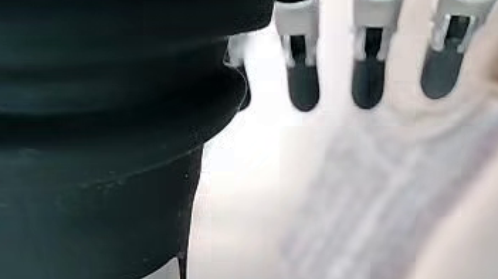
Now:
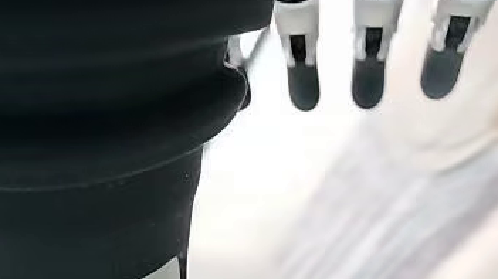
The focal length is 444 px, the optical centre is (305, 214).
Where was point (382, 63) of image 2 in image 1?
on the gripper
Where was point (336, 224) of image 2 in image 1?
[337, 206]
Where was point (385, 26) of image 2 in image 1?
on the gripper
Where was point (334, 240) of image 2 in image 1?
[336, 221]
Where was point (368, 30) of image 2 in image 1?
on the gripper
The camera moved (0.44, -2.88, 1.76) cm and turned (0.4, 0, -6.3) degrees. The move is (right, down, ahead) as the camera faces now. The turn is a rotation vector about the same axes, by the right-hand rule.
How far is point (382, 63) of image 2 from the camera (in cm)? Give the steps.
Match in image 1: it moves with the camera, so can't triangulate
Depth: about 15.6 cm
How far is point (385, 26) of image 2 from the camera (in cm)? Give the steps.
Match in image 1: it moves with the camera, so can't triangulate
Depth: about 14.4 cm
